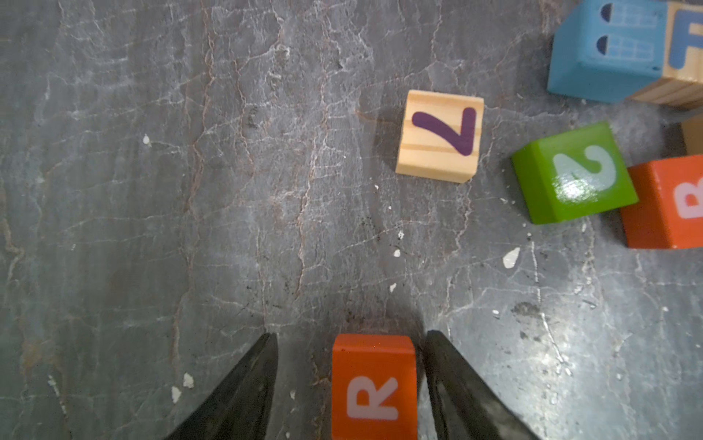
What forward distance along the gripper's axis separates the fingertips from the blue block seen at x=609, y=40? About 44 mm.
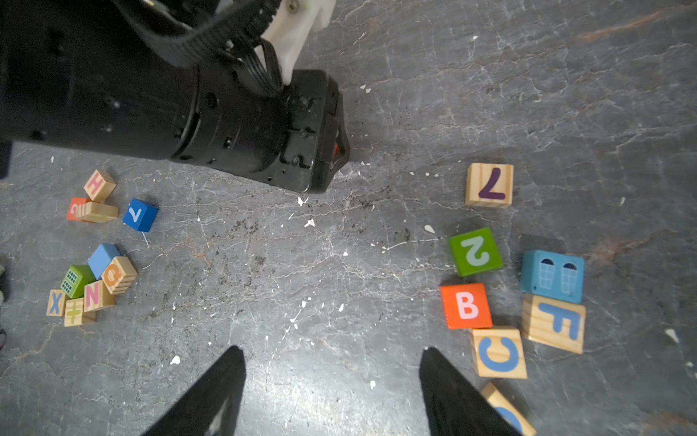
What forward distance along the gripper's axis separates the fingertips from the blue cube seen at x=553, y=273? About 73 mm.
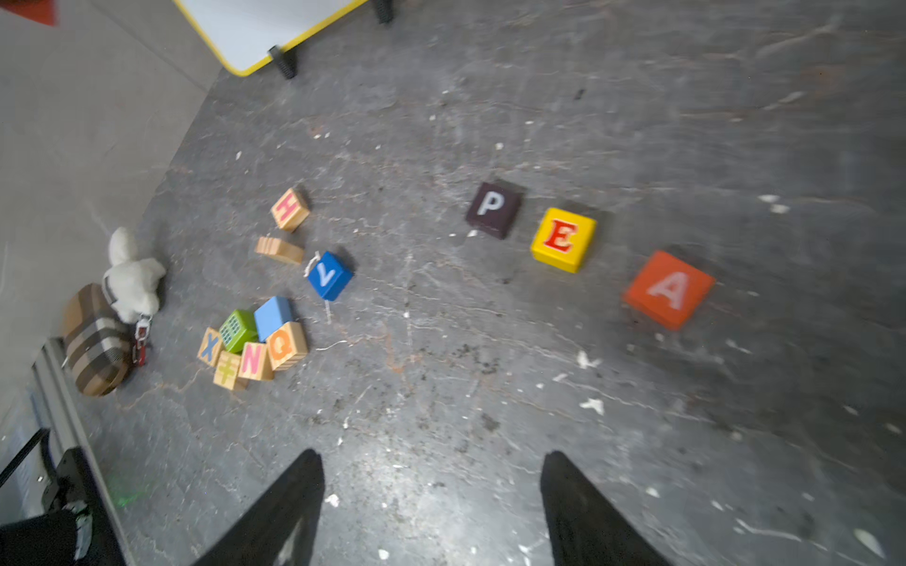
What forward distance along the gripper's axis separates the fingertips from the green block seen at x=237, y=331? About 182 mm.
